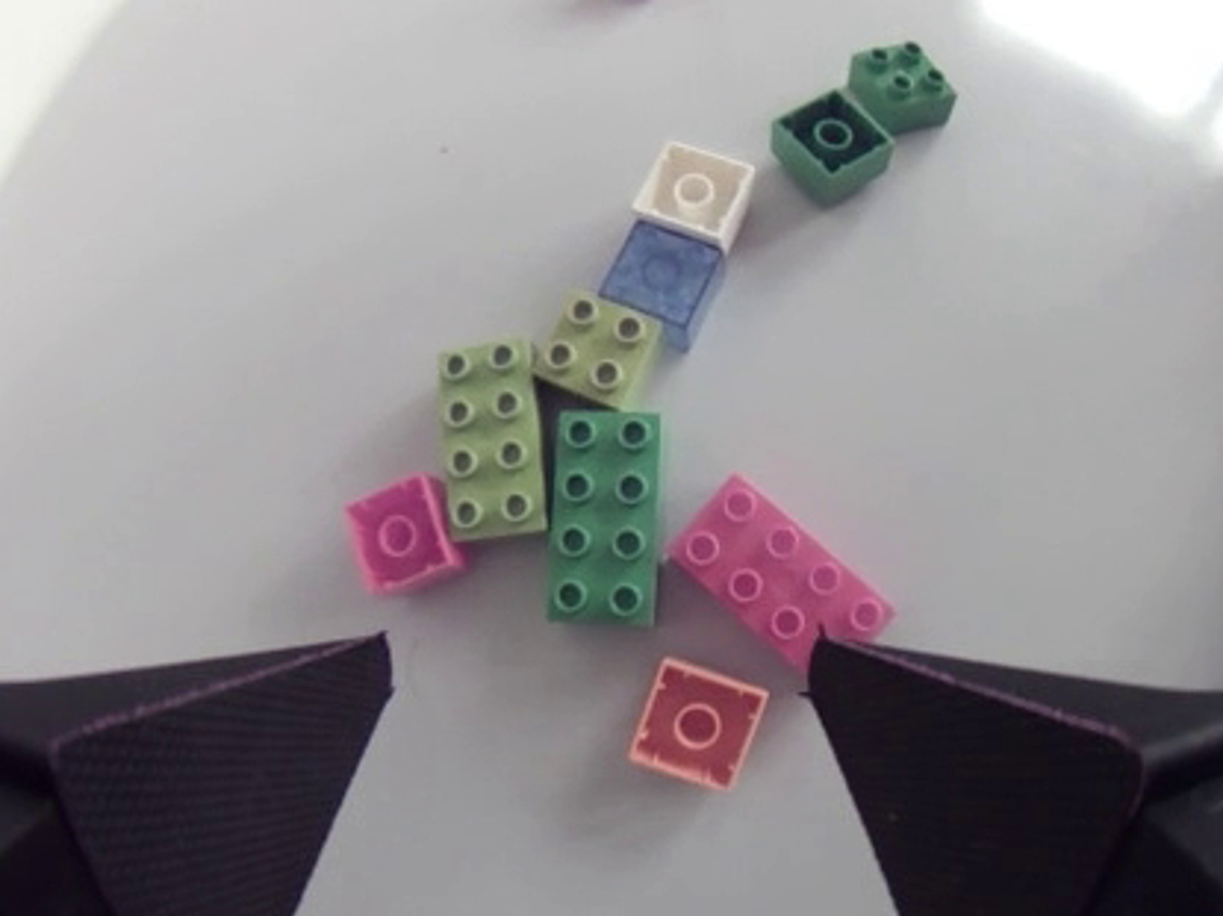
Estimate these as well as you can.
Input: Given the location of the long green brick located at (602, 569), what camera-frame translation (left/right, up/down, forward/back) would bring the small light green brick located at (490, 410) to it?
Output: 1.4 inches to the right, 1.9 inches down and 0.6 inches back
Input: If the fingers spread to 0.6 inches, is the long green brick located at (602, 569) too wide for them? Yes or no?
Output: yes
